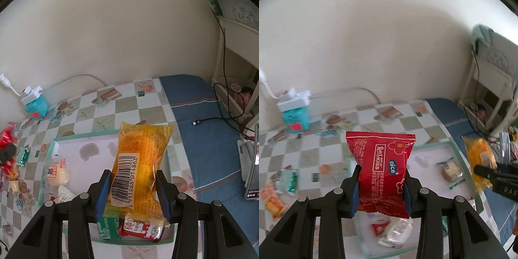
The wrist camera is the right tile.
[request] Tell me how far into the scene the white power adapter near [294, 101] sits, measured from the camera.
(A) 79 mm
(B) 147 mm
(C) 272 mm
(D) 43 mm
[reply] (C) 272 mm
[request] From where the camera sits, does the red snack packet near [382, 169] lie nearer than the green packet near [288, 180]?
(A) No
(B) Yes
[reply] (B) Yes
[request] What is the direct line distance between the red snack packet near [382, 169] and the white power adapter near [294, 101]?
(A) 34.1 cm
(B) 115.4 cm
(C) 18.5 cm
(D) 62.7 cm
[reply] (A) 34.1 cm
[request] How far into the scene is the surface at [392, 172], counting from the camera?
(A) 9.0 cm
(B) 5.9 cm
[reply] (A) 9.0 cm
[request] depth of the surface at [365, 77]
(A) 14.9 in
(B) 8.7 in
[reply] (A) 14.9 in
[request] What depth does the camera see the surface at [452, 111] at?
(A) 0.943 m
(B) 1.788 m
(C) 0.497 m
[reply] (C) 0.497 m
